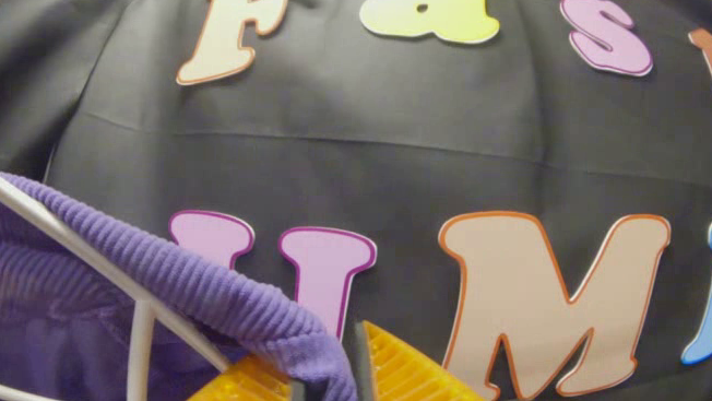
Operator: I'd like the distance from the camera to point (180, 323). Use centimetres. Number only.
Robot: 10.9
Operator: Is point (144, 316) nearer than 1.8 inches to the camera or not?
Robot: no
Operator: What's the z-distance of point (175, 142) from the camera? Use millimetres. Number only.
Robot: 516
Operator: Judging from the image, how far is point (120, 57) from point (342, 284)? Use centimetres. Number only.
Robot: 68.3
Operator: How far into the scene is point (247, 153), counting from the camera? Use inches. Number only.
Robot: 19.3
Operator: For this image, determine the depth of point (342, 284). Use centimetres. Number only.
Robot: 42.3
